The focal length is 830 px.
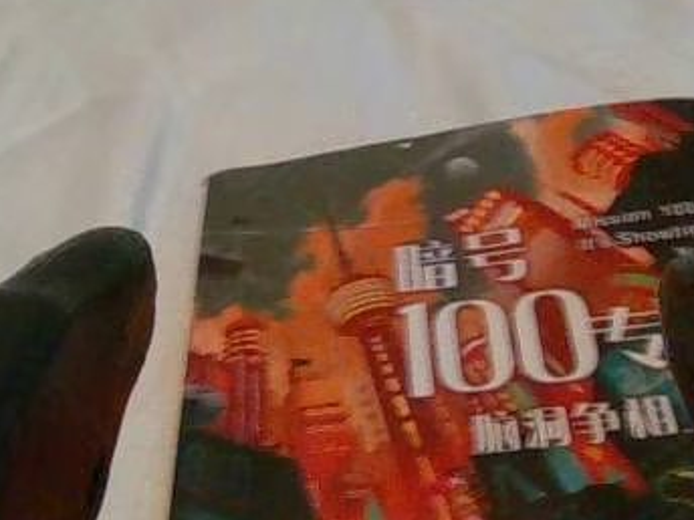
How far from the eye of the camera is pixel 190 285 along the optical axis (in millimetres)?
230

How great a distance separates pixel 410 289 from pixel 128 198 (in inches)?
4.08

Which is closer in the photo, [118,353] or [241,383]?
[118,353]

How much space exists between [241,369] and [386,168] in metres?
0.070

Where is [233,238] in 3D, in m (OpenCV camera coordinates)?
(-0.032, -0.006, 0.229)

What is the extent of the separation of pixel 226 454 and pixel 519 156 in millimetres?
108

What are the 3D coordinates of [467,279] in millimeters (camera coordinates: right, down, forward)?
(30, 5, 205)

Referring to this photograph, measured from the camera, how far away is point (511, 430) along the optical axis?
0.181 m

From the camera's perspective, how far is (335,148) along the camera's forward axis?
0.256 m

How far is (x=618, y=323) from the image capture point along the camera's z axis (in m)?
0.189

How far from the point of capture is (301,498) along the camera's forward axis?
0.182 meters

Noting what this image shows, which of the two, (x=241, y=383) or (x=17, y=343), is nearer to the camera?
(x=17, y=343)

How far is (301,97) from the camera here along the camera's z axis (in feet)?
0.900

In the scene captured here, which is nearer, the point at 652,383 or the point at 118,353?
the point at 118,353

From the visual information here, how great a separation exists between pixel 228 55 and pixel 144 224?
3.26 inches

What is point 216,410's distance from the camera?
19.7cm

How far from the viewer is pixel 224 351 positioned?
206mm

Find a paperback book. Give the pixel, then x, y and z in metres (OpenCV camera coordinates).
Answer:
[469, 400], at (0.027, 0.031, 0.188)
